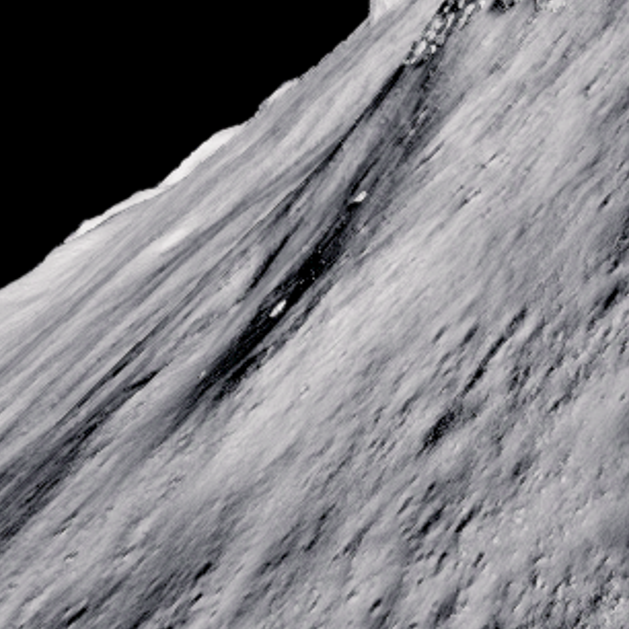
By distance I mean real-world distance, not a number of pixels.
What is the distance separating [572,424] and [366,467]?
478 cm

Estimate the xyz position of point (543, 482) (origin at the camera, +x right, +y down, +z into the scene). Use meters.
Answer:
(3.21, 2.26, 9.24)

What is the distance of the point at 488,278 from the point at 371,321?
3948 mm

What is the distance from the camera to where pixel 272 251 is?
37.0 meters

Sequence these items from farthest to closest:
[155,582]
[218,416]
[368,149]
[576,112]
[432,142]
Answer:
[368,149]
[432,142]
[218,416]
[155,582]
[576,112]

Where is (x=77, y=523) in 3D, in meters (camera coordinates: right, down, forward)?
(-6.97, 6.08, 24.24)

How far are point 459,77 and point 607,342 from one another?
59.9 ft

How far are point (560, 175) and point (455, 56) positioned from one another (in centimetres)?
1556

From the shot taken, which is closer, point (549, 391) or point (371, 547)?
point (549, 391)

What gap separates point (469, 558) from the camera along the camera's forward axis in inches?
377

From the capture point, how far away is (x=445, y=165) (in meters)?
20.2

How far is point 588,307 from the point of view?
1063 cm

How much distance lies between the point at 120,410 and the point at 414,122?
17.6m

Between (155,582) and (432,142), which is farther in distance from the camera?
(432,142)

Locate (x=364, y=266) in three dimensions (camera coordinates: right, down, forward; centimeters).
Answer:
(158, -151, 1970)

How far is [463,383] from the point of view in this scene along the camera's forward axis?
1240 cm

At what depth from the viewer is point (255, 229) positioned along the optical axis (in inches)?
2304

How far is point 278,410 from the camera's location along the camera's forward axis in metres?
17.9

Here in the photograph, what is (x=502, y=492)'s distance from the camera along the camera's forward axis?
9818 mm

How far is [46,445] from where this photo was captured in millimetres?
49501

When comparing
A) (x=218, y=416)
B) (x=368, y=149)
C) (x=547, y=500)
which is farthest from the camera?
(x=368, y=149)

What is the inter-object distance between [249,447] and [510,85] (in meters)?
13.3
